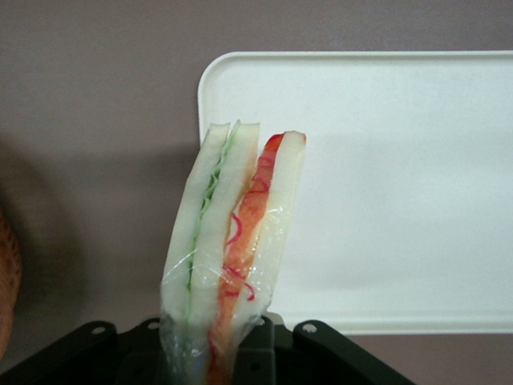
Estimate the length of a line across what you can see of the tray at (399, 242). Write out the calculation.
Actual span: about 27.9 cm
Opposite edges: (355, 52), (356, 332)
Apparent span = sqrt((356 - 355)^2 + (332 - 52)^2) = 280 px
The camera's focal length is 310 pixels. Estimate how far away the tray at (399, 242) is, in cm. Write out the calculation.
Distance from the camera = focal length * actual span / apparent span = 310 * 27.9 / 280 = 30.9 cm
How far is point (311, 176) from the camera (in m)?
0.292
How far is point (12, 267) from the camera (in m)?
0.276
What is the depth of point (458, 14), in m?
0.259
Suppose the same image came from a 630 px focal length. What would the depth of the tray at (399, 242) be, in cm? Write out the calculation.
Distance from the camera = focal length * actual span / apparent span = 630 * 27.9 / 280 = 62.8 cm
